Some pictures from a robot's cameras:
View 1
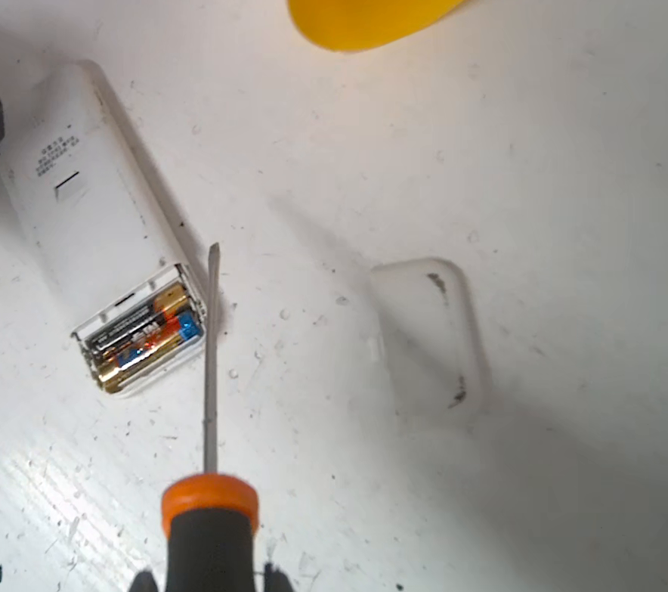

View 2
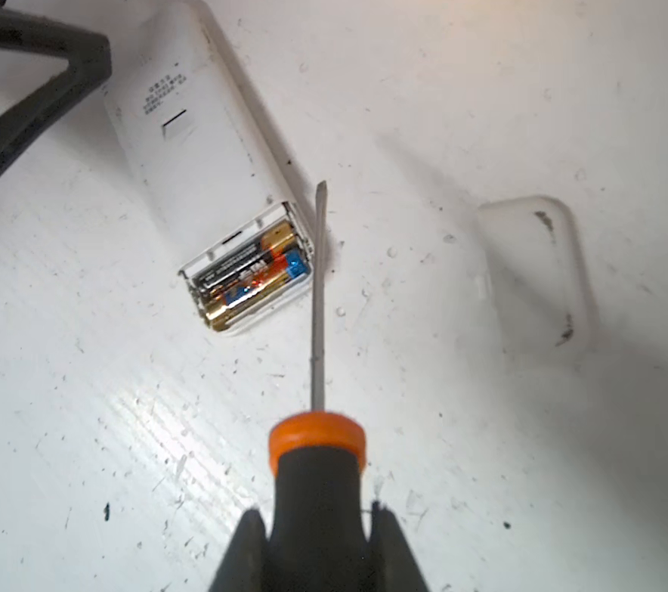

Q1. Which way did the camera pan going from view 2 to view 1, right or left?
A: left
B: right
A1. B

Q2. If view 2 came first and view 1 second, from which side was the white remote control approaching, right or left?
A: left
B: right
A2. B

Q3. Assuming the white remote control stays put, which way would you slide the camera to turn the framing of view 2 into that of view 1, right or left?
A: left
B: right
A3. B

